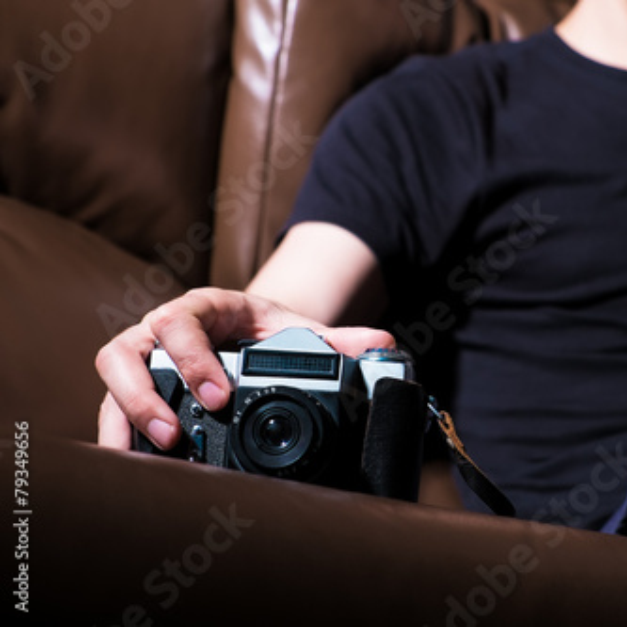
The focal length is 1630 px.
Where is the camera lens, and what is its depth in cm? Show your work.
Pixel: (281, 434)
Opposite edges: (232, 426), (330, 439)
Size in pixels = √((330 - 232)² + (439 - 426)²) = 99 px
Physical size ≈ 5.2 cm
Distance from the camera = focal length × physical size / size in pixels = 1630 × 5.2 / 99 = 85.6 cm
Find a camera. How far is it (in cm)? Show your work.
Pixel: (304, 415)
Opposite edges: (164, 400), (424, 426)
Size in pixels = √((424 - 164)² + (426 - 400)²) = 261 px
Physical size ≈ 14.1 cm
Distance from the camera = focal length × physical size / size in pixels = 1630 × 14.1 / 261 = 88.1 cm
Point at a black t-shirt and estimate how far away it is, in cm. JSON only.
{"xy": [592, 257], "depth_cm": 118.9}
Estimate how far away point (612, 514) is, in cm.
107.5
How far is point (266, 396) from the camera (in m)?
0.868
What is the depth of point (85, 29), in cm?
122.6
